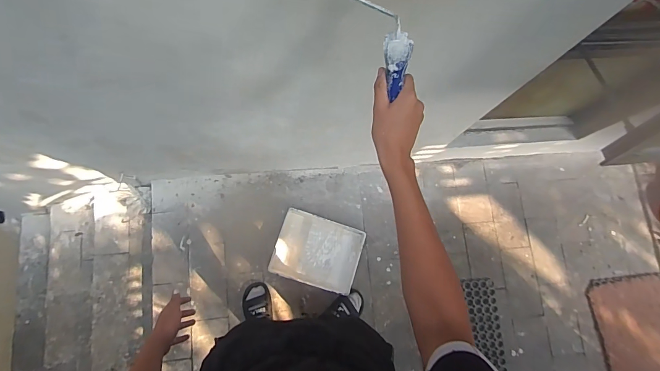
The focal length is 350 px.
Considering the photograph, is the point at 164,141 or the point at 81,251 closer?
the point at 164,141

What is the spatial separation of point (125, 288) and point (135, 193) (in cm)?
44.1

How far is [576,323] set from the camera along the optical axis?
157.8cm

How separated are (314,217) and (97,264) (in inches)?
39.80

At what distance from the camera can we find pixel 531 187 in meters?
1.679

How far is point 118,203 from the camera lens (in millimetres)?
1555

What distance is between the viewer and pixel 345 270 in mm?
1504

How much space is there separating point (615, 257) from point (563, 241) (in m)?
0.262

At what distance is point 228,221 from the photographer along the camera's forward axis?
155.2 centimetres

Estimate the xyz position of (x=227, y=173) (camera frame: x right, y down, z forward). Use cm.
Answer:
(-45.9, -5.4, 157.9)

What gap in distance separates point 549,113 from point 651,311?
1096mm

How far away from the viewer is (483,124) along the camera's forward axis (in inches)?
56.17

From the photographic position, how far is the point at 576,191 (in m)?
1.701

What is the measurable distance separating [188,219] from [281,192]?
0.423 meters

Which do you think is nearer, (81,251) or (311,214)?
(311,214)

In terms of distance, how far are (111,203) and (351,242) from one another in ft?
3.563

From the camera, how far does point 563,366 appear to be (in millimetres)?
1542

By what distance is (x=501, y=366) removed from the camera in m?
1.515

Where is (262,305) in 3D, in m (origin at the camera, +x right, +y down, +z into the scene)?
(-0.284, 0.505, 1.477)

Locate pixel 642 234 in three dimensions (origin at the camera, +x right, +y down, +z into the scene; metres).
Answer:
(1.515, 0.238, 1.705)
